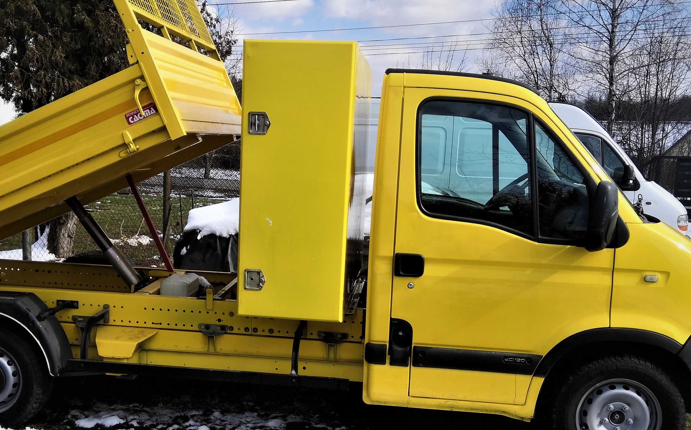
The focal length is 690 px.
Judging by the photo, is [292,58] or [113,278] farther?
[113,278]

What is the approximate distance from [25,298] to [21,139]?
109 cm

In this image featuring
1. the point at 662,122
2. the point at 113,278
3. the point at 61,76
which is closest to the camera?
the point at 113,278

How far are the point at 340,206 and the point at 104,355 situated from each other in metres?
1.92

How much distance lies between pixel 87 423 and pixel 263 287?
173cm

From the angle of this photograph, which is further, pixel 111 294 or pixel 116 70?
pixel 116 70

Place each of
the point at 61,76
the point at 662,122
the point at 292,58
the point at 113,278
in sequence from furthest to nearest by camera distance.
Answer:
the point at 662,122
the point at 61,76
the point at 113,278
the point at 292,58

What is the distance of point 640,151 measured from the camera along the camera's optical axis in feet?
69.1

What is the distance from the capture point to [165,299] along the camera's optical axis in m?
4.61

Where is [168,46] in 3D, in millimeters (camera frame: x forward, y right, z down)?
(4395, -1145, -1091)

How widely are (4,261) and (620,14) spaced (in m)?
18.9

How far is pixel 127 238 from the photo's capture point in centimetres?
1211

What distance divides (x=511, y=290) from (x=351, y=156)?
48.4 inches

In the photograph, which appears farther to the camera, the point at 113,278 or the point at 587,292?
the point at 113,278

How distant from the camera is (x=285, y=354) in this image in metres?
4.54

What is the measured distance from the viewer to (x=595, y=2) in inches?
802

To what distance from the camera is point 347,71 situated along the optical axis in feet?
13.1

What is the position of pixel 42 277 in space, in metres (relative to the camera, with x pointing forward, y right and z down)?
(5.64, -2.56, 0.53)

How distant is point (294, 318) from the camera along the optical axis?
4.27m

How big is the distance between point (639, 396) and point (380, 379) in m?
1.54

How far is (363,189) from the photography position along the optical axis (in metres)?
4.92

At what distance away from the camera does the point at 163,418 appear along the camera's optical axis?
486 centimetres

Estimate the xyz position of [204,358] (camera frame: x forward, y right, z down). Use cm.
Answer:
(461, -96, 97)
